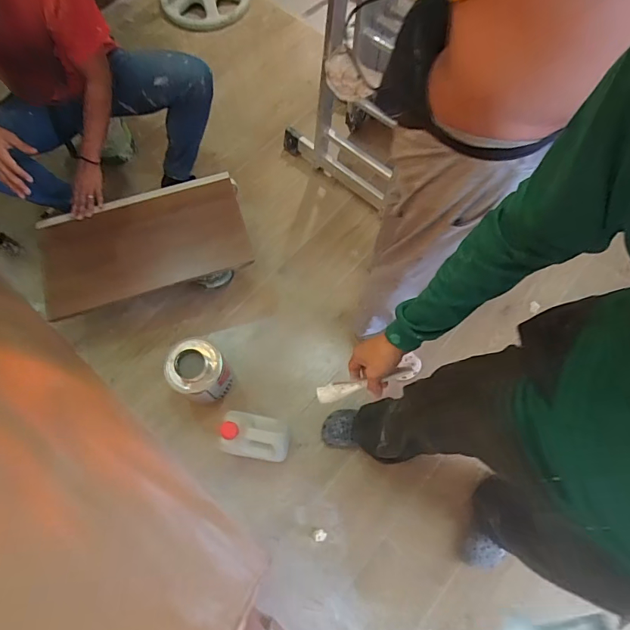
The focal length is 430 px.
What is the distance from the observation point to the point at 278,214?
1516 millimetres

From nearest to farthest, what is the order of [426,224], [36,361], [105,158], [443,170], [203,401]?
1. [443,170]
2. [426,224]
3. [36,361]
4. [203,401]
5. [105,158]

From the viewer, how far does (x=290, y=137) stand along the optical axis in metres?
1.558

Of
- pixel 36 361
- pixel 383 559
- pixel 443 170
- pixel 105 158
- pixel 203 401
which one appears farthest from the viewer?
pixel 105 158

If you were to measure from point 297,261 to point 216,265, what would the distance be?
0.945 ft

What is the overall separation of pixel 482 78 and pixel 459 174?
142mm

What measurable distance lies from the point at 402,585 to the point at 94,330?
1.184 metres

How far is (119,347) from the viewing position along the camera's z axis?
1.410 meters

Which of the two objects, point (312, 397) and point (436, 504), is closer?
point (436, 504)

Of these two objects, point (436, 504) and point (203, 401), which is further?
point (203, 401)

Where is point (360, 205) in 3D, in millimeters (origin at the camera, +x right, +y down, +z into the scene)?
(166, -405, 1561)

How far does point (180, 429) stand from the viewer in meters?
1.326

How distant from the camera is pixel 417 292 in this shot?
37.62 inches

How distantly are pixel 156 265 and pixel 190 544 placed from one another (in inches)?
32.62

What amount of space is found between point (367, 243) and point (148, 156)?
89.0cm

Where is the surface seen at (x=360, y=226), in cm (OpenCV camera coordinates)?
(16.4, -32.3, 154.6)

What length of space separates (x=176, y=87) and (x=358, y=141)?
0.688 meters

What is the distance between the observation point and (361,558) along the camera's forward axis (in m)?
1.187

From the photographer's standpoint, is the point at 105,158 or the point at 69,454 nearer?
the point at 69,454

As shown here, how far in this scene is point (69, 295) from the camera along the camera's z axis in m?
1.266

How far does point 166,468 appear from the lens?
113.7 centimetres

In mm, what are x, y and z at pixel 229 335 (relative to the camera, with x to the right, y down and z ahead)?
(-282, 65, 1405)

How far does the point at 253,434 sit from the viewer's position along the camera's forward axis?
111.2 cm
